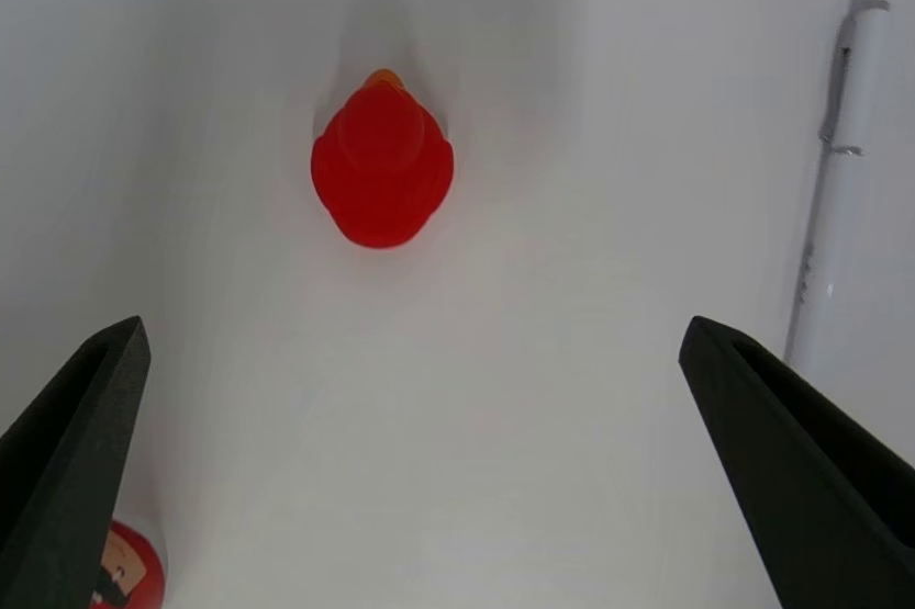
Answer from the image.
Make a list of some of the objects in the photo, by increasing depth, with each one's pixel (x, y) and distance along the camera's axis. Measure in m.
red rubber duck: [382, 166], 0.216 m
white pen: [822, 262], 0.240 m

